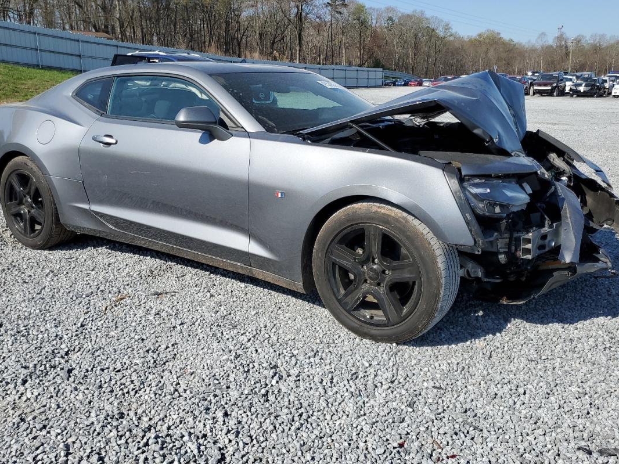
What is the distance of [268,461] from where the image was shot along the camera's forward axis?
216 centimetres

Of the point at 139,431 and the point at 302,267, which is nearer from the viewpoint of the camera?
the point at 139,431

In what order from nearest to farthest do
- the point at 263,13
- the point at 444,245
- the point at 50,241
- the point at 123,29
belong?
the point at 444,245 < the point at 50,241 < the point at 123,29 < the point at 263,13

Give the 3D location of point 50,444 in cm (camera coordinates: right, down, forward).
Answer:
(-106, 87, 224)

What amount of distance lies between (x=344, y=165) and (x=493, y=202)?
2.64 feet

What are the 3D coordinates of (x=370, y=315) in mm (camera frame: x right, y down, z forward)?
(341, 468, 3050)

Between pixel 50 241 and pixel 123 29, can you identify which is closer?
pixel 50 241

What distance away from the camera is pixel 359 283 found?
9.91 feet

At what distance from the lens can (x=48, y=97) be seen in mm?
4437

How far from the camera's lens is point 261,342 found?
307 cm

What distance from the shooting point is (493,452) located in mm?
2201

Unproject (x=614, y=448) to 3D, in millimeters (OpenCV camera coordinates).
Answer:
(1233, 874, 2202)

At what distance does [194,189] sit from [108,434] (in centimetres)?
161

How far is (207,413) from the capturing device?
96.4 inches

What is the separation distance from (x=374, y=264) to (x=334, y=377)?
0.64m

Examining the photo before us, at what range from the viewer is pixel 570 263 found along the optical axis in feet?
9.71

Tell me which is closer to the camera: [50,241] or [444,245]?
[444,245]

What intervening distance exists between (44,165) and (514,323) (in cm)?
356

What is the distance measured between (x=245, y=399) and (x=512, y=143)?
84.7 inches

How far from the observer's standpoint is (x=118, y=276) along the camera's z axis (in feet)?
13.0

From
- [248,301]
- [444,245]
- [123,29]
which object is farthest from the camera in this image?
[123,29]

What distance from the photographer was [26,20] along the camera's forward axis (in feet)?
148

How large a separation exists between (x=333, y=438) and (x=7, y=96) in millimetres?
18517
